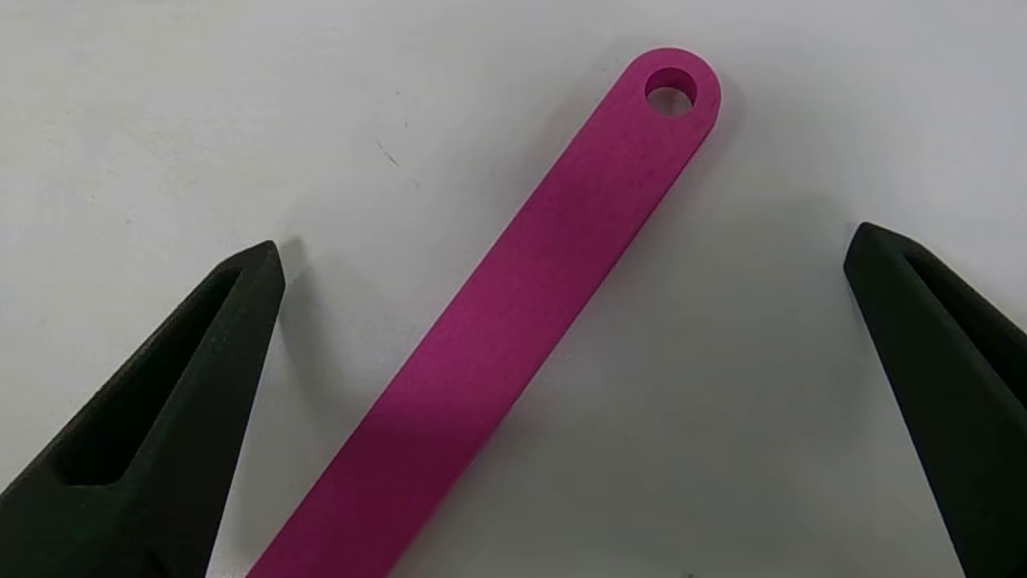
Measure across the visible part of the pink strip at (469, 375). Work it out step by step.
Physical size ≈ 1.7 cm
Endpoints: (422, 340), (510, 406)
Size in pixels = √((510 - 422)² + (406 - 340)²) = 110 px
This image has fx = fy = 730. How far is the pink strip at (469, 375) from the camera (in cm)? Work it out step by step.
Distance from the camera = focal length × physical size / size in pixels = 730 × 1.7 / 110 = 11.3 cm
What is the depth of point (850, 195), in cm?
12.5
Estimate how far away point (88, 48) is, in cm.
13.9
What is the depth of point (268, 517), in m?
0.121
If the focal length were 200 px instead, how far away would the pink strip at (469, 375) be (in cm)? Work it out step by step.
Distance from the camera = focal length × physical size / size in pixels = 200 × 1.7 / 110 = 3.1 cm
